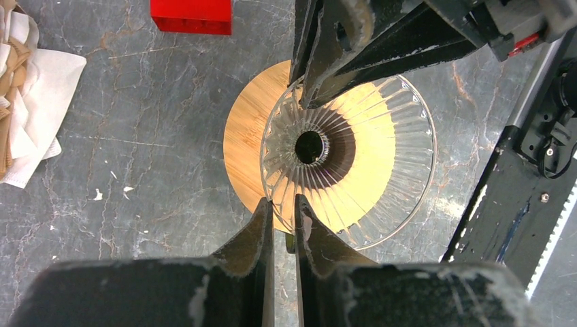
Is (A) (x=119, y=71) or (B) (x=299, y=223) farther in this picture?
(A) (x=119, y=71)

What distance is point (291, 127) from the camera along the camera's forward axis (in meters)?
0.193

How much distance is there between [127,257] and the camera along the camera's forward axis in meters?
0.268

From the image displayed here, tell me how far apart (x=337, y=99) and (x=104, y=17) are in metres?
0.221

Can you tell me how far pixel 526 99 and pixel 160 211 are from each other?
16.56 inches

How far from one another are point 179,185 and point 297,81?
0.177 metres

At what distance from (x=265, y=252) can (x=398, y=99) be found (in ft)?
0.465

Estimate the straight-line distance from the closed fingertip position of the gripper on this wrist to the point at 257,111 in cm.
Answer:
6.8

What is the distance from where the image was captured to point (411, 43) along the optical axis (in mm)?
104

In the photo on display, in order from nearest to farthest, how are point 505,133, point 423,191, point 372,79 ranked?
point 372,79
point 423,191
point 505,133

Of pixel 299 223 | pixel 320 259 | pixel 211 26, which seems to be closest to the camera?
pixel 320 259

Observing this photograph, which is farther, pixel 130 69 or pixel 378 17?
pixel 130 69

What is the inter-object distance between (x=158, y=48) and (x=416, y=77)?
10.22 inches

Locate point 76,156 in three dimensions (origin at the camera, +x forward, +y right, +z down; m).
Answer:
(0.255, -0.190, -0.007)

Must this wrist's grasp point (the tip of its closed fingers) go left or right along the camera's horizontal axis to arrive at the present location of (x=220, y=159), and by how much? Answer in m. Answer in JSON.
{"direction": "left", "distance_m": 0.067}

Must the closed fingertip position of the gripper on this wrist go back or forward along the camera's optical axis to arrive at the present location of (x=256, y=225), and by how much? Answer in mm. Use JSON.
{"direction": "back", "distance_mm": 48}

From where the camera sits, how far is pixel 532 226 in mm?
351

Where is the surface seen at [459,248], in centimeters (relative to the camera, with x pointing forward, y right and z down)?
(33.6, 19.2, 9.7)

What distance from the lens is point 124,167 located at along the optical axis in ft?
0.863

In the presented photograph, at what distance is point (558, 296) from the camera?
36.5cm

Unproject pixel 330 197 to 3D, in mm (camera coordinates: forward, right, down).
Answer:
(199, 25, 22)

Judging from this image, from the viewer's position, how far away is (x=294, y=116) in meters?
0.189

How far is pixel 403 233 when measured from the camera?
0.321m

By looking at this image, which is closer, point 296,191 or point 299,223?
point 299,223

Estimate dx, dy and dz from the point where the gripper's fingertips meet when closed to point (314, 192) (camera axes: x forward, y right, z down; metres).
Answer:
(0.049, 0.016, 0.000)

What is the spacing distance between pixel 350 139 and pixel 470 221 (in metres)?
0.227

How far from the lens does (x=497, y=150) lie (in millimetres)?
340
